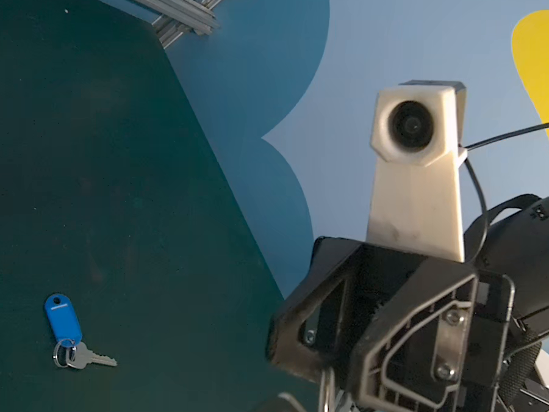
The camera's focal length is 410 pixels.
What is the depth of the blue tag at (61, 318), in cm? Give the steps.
Physical size ≈ 4.9 cm
Edges: (53, 293), (72, 346)
Size in the image = sqrt((72 - 53)^2 + (346 - 293)^2) = 56 px
Depth = focal length * physical size / size in the image = 410 * 4.9 / 56 = 35.9 cm
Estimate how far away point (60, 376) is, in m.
0.351
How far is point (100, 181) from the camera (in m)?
0.479
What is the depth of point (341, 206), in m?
0.729
